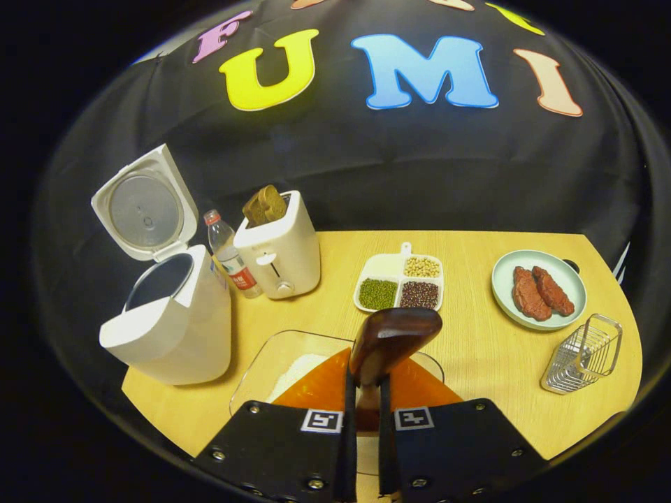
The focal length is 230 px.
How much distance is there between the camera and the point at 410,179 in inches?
21.60

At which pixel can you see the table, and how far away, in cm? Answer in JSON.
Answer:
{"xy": [475, 349], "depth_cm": 25.5}

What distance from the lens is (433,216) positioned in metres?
0.60

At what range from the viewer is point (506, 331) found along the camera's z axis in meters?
0.26

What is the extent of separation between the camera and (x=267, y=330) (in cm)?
39.5

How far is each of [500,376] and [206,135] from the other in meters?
0.99

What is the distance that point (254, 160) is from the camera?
0.60 m

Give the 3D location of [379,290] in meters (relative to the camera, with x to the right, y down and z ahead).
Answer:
(0.081, 0.083, 0.403)

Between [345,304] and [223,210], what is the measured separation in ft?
2.03

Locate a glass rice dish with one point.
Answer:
(279, 367)

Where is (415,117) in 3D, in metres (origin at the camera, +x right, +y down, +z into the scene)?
(0.184, -0.382, 0.436)

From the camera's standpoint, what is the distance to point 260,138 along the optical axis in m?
0.56

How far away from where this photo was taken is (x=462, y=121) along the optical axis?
1.326 feet

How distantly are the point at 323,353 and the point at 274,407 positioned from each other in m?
0.27

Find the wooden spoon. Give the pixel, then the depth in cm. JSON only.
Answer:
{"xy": [391, 339], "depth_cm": 7.2}

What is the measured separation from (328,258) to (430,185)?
0.35 m

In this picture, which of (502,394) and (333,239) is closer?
(502,394)

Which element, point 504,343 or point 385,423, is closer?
point 385,423

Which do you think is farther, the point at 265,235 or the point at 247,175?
the point at 247,175

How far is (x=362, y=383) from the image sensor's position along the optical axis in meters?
0.10
